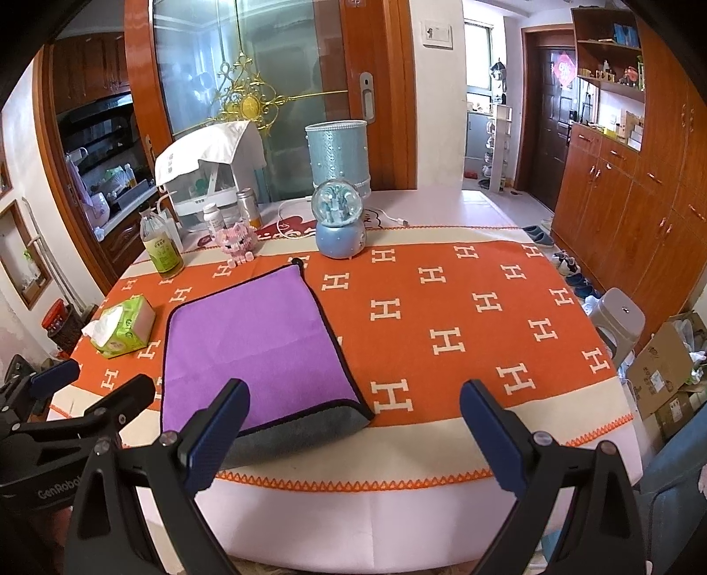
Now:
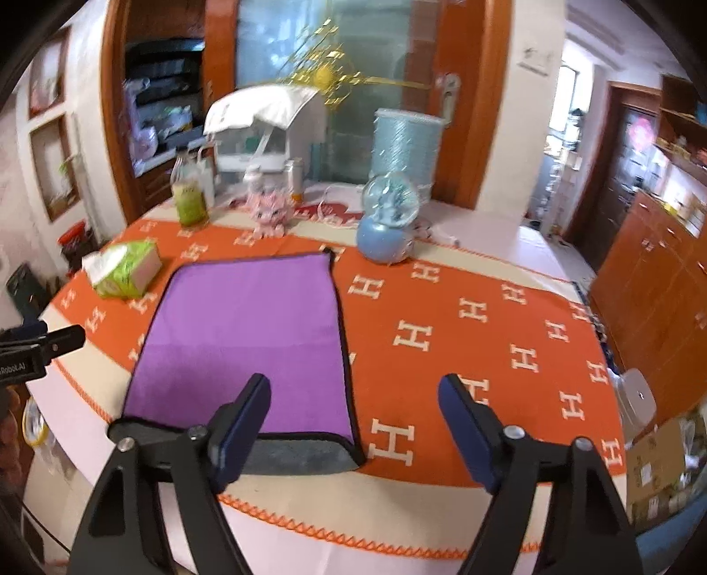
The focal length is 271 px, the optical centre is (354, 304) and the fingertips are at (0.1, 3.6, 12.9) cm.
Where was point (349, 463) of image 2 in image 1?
[361, 420]
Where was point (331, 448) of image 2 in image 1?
[343, 411]
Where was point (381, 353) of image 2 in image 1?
[362, 329]
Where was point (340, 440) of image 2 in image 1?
[348, 403]
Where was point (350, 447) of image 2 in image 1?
[358, 406]
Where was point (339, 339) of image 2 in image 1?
[324, 328]
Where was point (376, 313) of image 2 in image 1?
[350, 300]
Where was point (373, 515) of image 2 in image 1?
[395, 459]
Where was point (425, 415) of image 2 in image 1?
[413, 368]
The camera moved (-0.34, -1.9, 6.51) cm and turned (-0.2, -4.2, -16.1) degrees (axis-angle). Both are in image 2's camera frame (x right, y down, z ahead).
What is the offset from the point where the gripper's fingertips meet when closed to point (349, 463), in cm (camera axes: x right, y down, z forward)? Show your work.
Match in image 1: (361, 420)
Lens distortion: too large to triangulate
Depth by eye ≈ 21.9 cm
Right of the camera ≈ -0.5 cm
Down from the camera ≈ 14.7 cm
Offset = (right, down, depth) - fingertips = (-0.5, 14.7, 21.9) - (0.1, 3.6, 12.9) = (-0.6, 11.1, 9.0) cm
Between the fingers? no
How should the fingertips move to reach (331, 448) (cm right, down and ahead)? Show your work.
Match in image 1: (343, 411)
Lens distortion: too large to triangulate
Depth by eye ≈ 22.3 cm
Right of the camera ≈ -2.1 cm
Down from the camera ≈ 13.2 cm
Offset = (right, down, depth) - fingertips = (-2.1, 13.2, 22.3) - (0.1, 3.6, 12.9) = (-2.2, 9.6, 9.4) cm
Between the fingers? no
